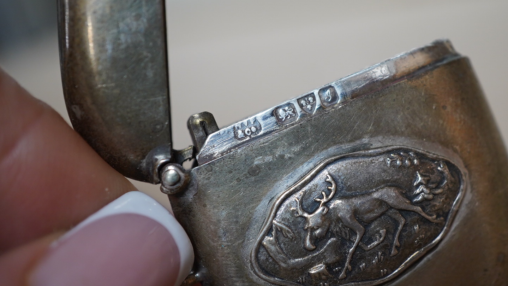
range to the oval medallion at x=358, y=219 (cm):
6
